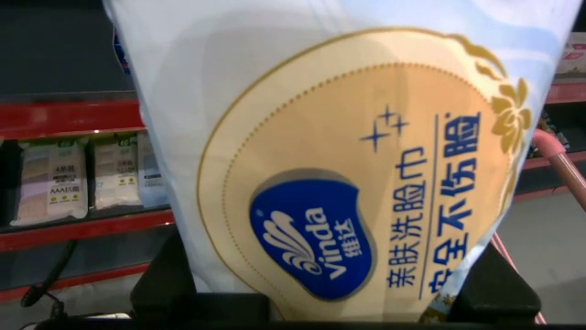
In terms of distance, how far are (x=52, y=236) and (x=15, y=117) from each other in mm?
446

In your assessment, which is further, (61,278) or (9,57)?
(61,278)

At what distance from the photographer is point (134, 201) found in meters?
0.673

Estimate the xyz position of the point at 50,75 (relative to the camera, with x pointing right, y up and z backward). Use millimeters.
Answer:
(-270, 102, -328)

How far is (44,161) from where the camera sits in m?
0.653

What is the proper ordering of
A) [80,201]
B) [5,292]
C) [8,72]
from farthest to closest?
[5,292], [80,201], [8,72]

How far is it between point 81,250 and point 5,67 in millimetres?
819

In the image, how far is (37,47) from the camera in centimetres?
34.0

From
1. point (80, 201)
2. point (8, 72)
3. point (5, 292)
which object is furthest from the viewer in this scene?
point (5, 292)

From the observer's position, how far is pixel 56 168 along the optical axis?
652 millimetres

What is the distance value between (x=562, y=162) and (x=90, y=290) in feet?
4.083

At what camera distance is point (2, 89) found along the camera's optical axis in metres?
0.309

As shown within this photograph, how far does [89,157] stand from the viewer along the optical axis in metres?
0.694

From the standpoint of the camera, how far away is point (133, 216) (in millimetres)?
670

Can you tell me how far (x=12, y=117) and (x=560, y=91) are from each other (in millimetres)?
821

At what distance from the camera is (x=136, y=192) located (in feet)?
2.226

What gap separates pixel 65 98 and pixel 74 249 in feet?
2.761

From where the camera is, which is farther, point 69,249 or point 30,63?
point 69,249

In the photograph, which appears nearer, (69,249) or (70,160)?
(70,160)

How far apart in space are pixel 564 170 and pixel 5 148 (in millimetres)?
1124

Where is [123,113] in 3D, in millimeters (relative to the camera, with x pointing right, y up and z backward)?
(-195, 61, -340)

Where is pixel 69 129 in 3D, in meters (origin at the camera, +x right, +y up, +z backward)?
(-0.253, 0.041, -0.333)

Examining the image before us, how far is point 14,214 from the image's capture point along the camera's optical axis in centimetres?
61.0
